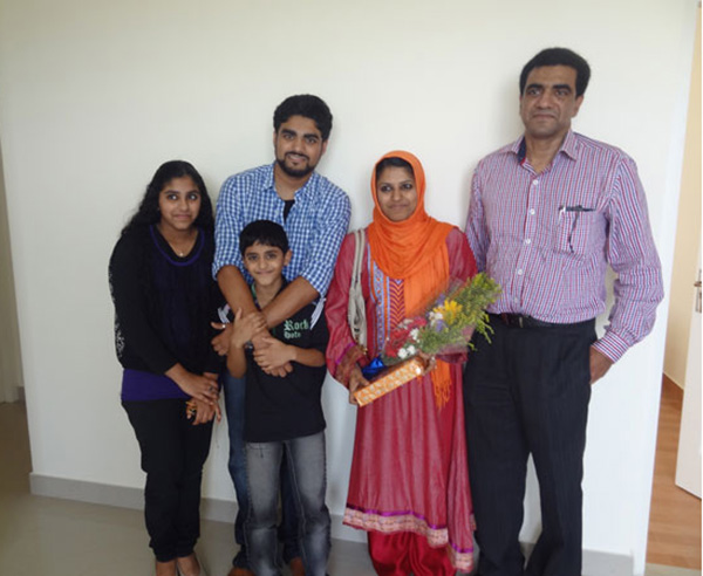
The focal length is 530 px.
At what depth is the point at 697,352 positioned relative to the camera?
281cm

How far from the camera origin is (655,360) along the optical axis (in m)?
2.10

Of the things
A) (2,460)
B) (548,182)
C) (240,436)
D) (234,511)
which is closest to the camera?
(548,182)

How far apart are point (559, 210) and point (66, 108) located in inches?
90.4

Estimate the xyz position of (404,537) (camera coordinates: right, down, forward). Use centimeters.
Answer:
(22, 102, 214)

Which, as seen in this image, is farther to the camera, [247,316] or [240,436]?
[240,436]

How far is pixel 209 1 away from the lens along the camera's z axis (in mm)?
2303

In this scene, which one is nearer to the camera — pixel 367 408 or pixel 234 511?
pixel 367 408

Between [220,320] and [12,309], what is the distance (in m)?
3.08

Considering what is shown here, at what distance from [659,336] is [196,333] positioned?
1.80 metres

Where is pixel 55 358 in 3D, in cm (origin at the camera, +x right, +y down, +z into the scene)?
(-156, 37, 276)

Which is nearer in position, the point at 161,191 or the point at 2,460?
the point at 161,191

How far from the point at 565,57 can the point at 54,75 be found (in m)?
2.29

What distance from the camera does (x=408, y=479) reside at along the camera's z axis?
1984 millimetres

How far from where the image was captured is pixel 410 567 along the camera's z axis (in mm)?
2150

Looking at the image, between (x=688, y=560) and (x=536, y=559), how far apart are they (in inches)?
33.6

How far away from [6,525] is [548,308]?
2.71 m

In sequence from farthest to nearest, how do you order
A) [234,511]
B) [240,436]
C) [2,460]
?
[2,460], [234,511], [240,436]

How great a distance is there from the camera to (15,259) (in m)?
2.71

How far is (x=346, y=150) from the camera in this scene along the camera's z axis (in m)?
2.26

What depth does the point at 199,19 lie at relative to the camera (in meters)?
2.32

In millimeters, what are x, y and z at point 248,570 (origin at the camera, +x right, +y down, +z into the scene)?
(-425, 1174, 2178)

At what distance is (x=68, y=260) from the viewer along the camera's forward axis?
266 centimetres
